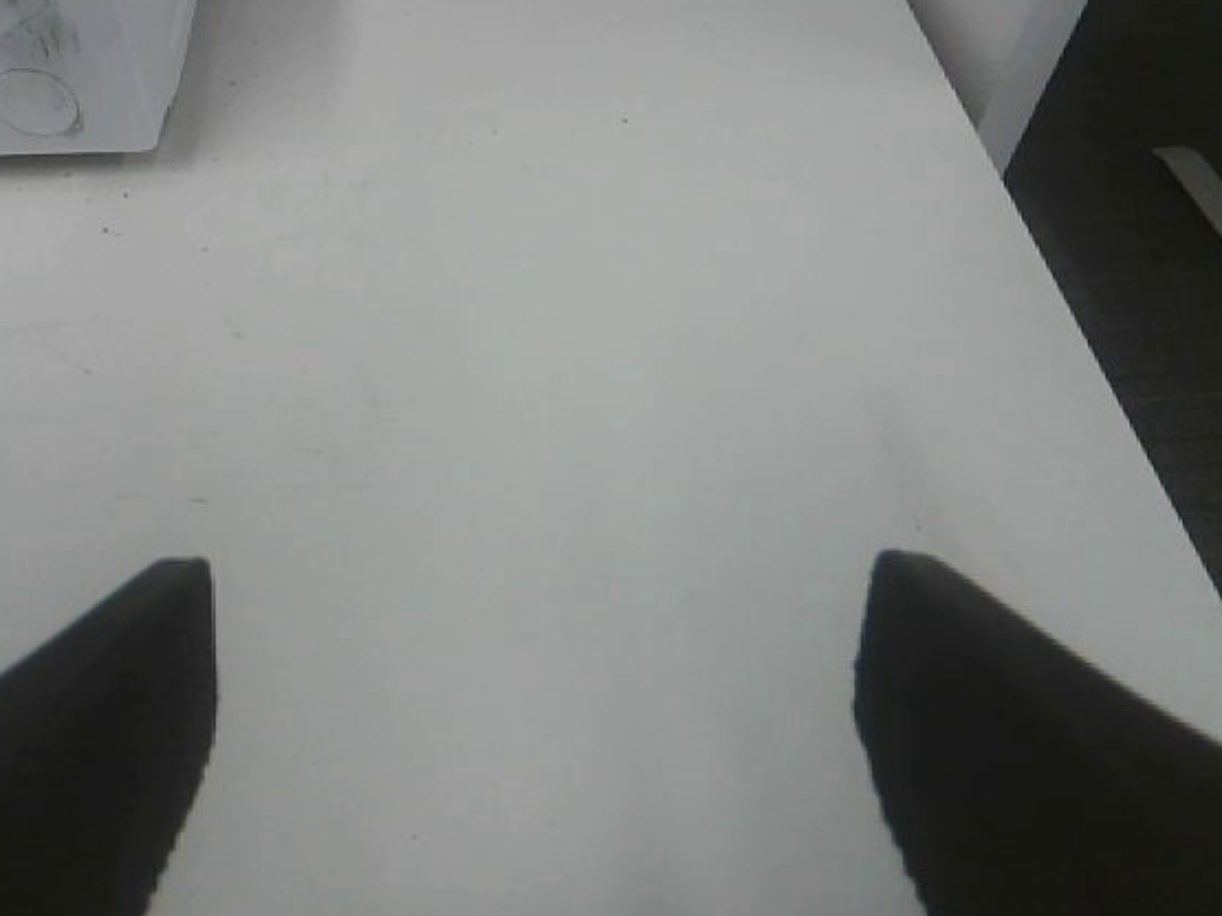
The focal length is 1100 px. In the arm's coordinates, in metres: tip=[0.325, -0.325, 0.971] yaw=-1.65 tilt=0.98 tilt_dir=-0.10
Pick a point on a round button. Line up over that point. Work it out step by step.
Round button: at (34, 100)
Going straight down, the gripper lands: below the picture
Error right in the picture ≈ -0.204 m
Error up in the picture ≈ 0.323 m
Picture right, in the arm's axes = (cos(yaw), sin(yaw)) = (cos(-1.65), sin(-1.65)) = (-0.079, -0.997)
Picture up, in the arm's axes = (-sin(yaw), cos(yaw)) = (0.997, -0.079)
Move = error right × picture right + error up × picture up = -0.204 × (-0.079, -0.997) + 0.323 × (0.997, -0.079) = (0.338, 0.178) m
New position = tip + move = (0.325, -0.325) + (0.338, 0.178) = (0.663, -0.147) m
Length of the move = √(0.338² + 0.178²) = 0.382 m
Lined up before the move (within 0.02 m)? 0.382 ≥ 0.02, so no
